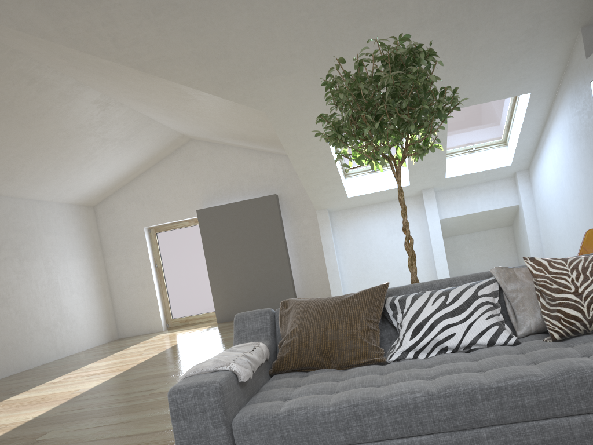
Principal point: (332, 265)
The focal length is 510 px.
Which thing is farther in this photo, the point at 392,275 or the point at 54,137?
the point at 392,275

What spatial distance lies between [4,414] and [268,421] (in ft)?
13.7

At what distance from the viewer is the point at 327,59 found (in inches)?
220

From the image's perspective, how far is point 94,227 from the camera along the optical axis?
10.5 m

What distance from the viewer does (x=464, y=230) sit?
374 inches

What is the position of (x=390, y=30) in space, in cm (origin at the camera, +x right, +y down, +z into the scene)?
(60, -242, 532)

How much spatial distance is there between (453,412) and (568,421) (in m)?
0.36

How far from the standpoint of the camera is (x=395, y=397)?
1.68m

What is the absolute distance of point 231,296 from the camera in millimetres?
9958

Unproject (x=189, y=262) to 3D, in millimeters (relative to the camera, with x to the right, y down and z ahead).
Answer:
(-2935, -61, 10593)

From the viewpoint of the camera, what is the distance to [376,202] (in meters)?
8.96

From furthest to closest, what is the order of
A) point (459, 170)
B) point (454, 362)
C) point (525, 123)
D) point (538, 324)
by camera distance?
point (459, 170) → point (525, 123) → point (538, 324) → point (454, 362)

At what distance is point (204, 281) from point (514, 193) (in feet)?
20.4

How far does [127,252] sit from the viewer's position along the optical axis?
10542 mm

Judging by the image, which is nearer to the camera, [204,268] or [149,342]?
[149,342]

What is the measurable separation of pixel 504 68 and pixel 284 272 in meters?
5.35

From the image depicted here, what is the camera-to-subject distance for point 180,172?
1032 centimetres

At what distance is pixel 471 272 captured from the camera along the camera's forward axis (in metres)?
9.66

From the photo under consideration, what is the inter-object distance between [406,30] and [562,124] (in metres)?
2.64

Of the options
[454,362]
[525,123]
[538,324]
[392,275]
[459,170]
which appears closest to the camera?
[454,362]

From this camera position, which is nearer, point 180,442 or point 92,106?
point 180,442

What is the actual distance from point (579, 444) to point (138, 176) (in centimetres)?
1028

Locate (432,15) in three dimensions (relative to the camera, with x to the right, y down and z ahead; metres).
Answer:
(1.02, -2.52, 5.19)
